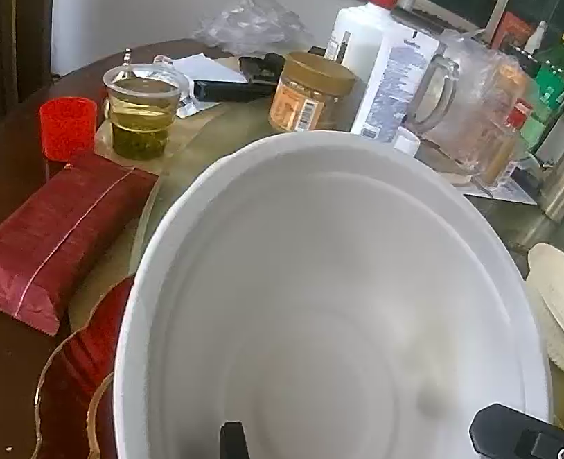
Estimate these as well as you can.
**Question:** How much extra distance from the camera does the red packet seen at (58,243) have compared with the point at (395,262)? Roughly is fine.
**Answer:** The gap is 99 mm.

**Question:** dist the large white plate seen at (342,354) to the point at (15,406)? Roughly is fine.
**Answer:** My estimate is 171 mm.

**Question:** How far does the camera sit from the large white plate seen at (342,354)? Roughly is fine.
**Answer:** 150 mm from the camera.

